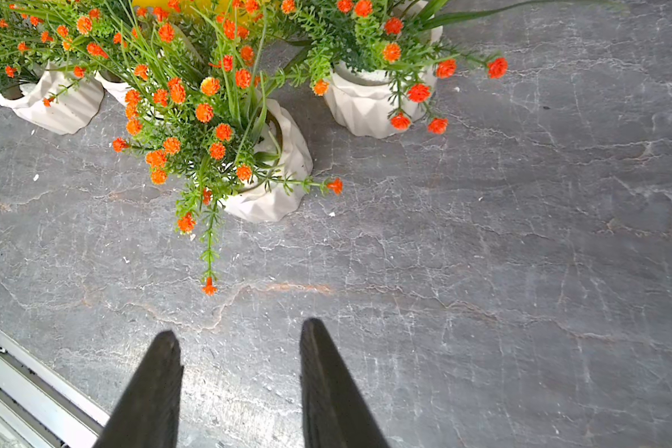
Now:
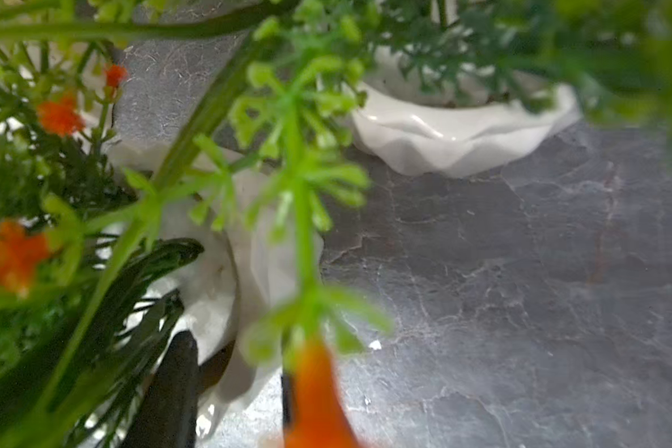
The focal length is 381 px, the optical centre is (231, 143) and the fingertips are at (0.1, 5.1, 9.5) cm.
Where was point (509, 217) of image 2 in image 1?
[400, 158]
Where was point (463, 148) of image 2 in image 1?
[370, 103]
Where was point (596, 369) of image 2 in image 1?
[426, 223]
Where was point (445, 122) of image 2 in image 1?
[362, 91]
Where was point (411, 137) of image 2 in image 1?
[353, 99]
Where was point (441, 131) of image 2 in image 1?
[361, 93]
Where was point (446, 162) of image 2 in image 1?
[365, 111]
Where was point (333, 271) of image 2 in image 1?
[317, 179]
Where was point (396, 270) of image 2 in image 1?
[346, 180]
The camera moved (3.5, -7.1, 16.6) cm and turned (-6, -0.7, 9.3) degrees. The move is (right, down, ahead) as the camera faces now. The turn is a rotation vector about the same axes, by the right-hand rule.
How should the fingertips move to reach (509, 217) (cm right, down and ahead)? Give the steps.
Match in image 1: (400, 158)
Lens distortion: small
With the camera's turn undone = (400, 158) rotated by (6, 0.7, -9.3) degrees = (403, 90)
Shift in y = 90 - 217 = -127 px
Pixels from centre = 90 - 143 = -53 px
Depth = (focal length * move down - pixels from centre * move ahead) / shift = (381 * (-7.1) - (-53) * 16.6) / (-127) = (-2705.1 - (-879.8)) / (-127) = -1825.3 / (-127) = 14.4 cm
Right of the camera: about 10.5 cm
Down from the camera: about 2.6 cm
Offset = (right, down, depth) - fingertips = (10.5, 2.6, 14.4) - (0.1, 5.1, 9.5) = (10.4, -2.5, 4.9) cm
Between the fingers? no
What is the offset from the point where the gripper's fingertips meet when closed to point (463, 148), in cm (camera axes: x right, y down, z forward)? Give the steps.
Match in image 1: (370, 103)
Lens distortion: small
With the camera's turn undone = (370, 103) rotated by (6, 0.7, -9.3) degrees = (366, 39)
Shift in y = 39 - 148 = -109 px
Pixels from centre = 39 - 143 = -104 px
Depth = (focal length * move down - pixels from centre * move ahead) / shift = (381 * (-7.1) - (-104) * 16.6) / (-109) = (-2705.1 - (-1726.4)) / (-109) = -978.7 / (-109) = 9.0 cm
Right of the camera = (x - centre x) * depth / focal length = (463 - 231) * 9.0 / 381 = 5.5 cm
Down from the camera = (y - centre y) * depth / focal length = (148 - 143) * 9.0 / 381 = 0.1 cm
Offset = (right, down, depth) - fingertips = (5.5, 0.1, 9.0) - (0.1, 5.1, 9.5) = (5.4, -5.0, -0.5) cm
Between the fingers? no
